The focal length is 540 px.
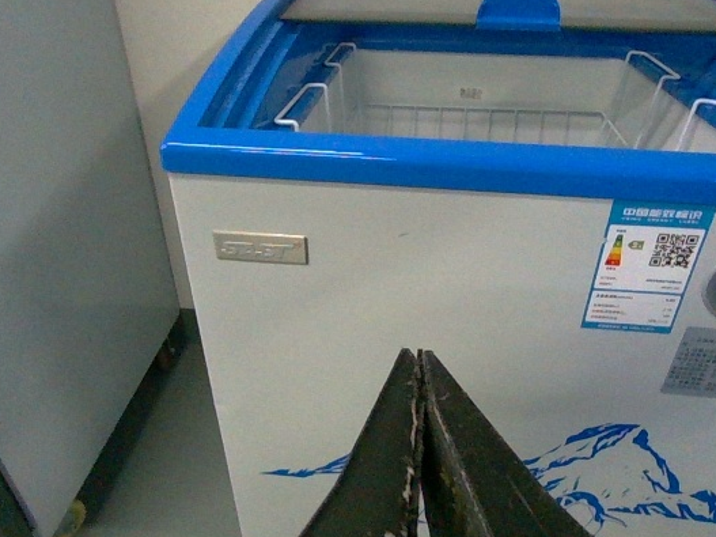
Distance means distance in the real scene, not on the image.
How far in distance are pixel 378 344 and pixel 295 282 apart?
0.273 feet

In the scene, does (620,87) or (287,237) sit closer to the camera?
(287,237)

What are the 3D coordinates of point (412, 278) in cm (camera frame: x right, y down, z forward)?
(3.9, 0.7, 39.3)

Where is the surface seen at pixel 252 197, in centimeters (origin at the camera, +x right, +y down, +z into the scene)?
(-7.4, -4.9, 37.7)

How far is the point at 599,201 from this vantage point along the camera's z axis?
34.0 cm

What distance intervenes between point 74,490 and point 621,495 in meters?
0.800

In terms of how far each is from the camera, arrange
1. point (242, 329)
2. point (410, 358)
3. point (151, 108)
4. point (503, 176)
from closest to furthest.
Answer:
point (410, 358)
point (503, 176)
point (242, 329)
point (151, 108)

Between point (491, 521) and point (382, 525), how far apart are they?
13 mm

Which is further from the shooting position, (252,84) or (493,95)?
(493,95)

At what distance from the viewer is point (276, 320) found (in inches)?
17.10

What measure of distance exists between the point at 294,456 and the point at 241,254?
227 millimetres

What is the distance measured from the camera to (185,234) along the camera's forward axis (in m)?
0.404

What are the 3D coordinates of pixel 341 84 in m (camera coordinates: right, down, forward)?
(-0.020, -0.231, 0.677)

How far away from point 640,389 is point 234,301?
325 millimetres

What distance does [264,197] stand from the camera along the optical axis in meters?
0.376

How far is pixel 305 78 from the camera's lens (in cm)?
58.6

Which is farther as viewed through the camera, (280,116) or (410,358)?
(280,116)

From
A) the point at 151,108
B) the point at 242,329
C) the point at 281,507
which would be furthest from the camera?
the point at 151,108

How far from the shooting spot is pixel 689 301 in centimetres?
37.0

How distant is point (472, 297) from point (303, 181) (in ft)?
0.479

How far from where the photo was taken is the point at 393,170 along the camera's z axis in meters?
0.348

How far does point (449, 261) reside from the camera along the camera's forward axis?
1.249 ft

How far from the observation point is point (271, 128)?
459 mm
